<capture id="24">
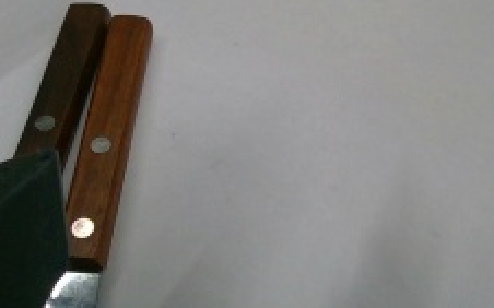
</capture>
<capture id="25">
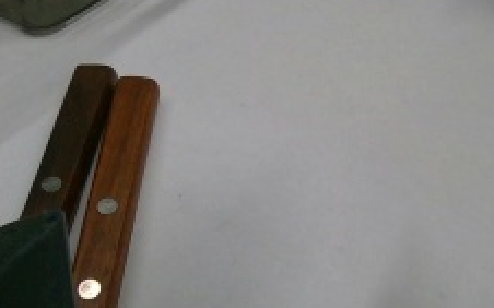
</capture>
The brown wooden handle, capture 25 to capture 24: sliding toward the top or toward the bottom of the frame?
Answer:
toward the top
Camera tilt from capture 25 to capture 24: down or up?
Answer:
down
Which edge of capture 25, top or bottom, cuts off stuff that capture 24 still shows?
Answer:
bottom
